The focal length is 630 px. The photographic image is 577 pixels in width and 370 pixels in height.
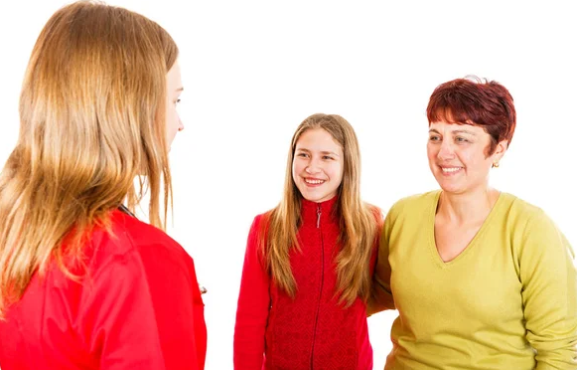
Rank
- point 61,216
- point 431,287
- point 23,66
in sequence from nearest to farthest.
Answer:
point 61,216 → point 431,287 → point 23,66

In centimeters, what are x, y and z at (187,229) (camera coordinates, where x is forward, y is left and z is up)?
(310, 50, -22)

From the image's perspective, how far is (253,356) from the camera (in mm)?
2165

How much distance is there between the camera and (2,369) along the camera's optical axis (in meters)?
1.13

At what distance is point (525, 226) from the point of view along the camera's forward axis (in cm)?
171

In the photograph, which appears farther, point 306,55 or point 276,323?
point 306,55

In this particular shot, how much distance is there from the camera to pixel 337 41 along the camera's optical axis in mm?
3112

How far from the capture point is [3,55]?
2828 millimetres

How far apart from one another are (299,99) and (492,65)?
929 mm

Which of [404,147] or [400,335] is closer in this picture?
[400,335]

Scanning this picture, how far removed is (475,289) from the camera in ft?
5.66

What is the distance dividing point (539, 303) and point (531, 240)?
6.6 inches

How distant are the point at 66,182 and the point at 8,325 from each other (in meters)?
0.26

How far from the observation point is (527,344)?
1755 millimetres

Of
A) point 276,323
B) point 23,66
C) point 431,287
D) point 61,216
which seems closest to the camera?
point 61,216

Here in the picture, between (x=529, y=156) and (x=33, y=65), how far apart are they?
8.16ft

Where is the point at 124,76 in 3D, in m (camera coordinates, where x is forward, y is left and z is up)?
(1.01, 0.26, 0.17)

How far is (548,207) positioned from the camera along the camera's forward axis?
9.76 ft

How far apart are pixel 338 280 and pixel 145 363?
1193mm

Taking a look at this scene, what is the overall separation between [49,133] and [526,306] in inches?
51.3

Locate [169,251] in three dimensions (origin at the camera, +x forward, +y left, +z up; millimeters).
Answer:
(986, 185, -103)

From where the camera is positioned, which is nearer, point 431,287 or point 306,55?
point 431,287

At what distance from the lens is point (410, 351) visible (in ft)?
6.05
